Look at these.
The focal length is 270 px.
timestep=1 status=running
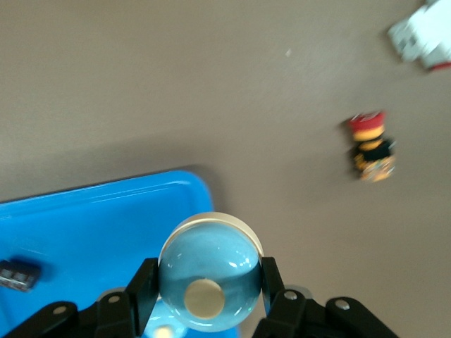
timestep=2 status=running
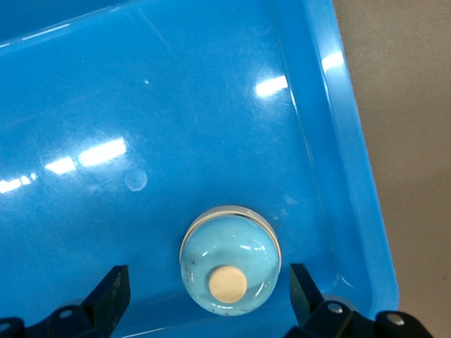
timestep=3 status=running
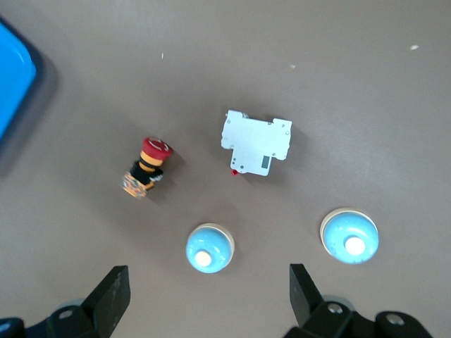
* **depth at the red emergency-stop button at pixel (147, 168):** 35 cm
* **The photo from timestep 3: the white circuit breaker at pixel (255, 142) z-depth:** 31 cm
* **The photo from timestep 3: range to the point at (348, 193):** 33 cm
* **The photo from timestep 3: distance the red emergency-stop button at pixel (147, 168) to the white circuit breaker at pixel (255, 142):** 15 cm
